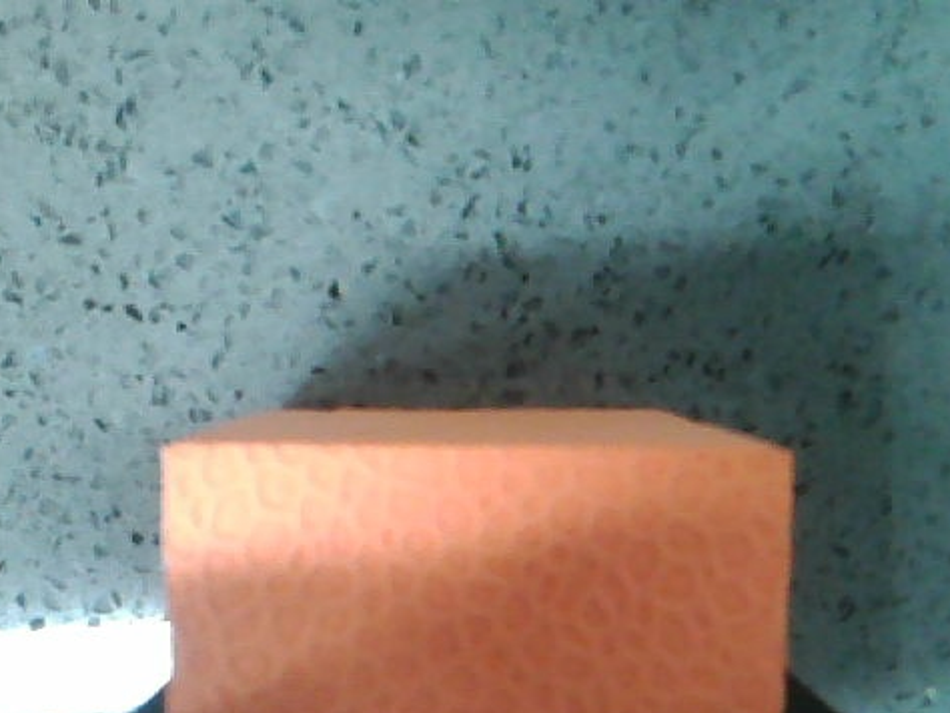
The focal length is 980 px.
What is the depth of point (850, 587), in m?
0.158
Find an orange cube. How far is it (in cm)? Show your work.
Position in the image: (478, 689)
Edges: (169, 685), (784, 685)
Apparent span = 784 - 169 = 615 px
True span: about 5.8 cm
Depth = focal length * true span / apparent span = 980 * 5.8 / 615 = 9.2 cm
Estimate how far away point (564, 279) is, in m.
0.152
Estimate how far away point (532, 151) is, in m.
0.149
